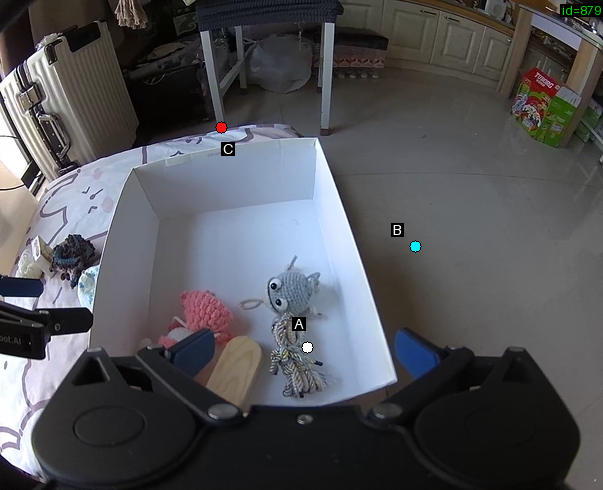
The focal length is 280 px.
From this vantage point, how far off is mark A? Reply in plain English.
The depth at mark A is 31.6 centimeters.

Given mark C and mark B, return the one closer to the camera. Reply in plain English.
Between mark C and mark B, the lens is nearest to mark B.

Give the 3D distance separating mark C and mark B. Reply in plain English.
The Euclidean distance from mark C to mark B measures 69.4 centimeters.

